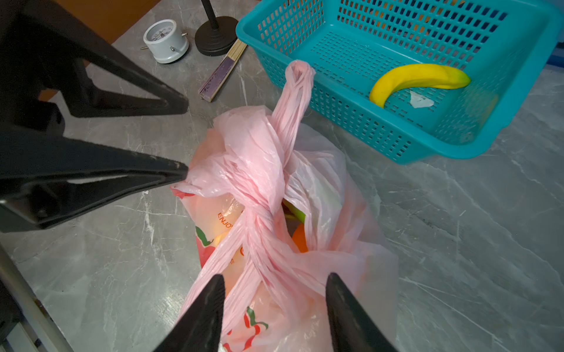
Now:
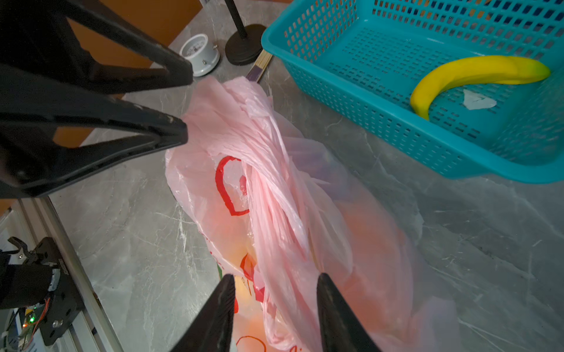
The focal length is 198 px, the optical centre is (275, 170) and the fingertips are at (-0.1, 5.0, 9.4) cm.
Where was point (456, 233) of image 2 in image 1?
[405, 209]
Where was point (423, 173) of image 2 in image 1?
[379, 160]
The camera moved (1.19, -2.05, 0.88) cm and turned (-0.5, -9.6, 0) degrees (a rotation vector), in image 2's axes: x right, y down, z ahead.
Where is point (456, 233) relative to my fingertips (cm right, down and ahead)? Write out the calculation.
Match in image 1: (405, 209)
Lens distortion: small
With the camera's turn undone = (405, 209) rotated by (0.5, 9.6, 0) degrees = (459, 213)
Shift in y = 213 - 233 = -20 px
Pixels from centre = 213 - 170 = 43 px
Depth = (focal length * move down - pixels from centre * move ahead) / shift = (198 * (-2.05) - 43 * 0.88) / (-20) = (-405.9 - 37.84) / (-20) = -443.74 / (-20) = 22.2 cm
Right of the camera ≈ 20.3 cm
Down from the camera ≈ 6.7 cm
Offset = (right, down, depth) - fingertips = (20.3, 6.7, 22.2) - (-0.1, 5.0, 9.4) = (20.4, 1.7, 12.8) cm
Would closing now pinch that exact spot? no
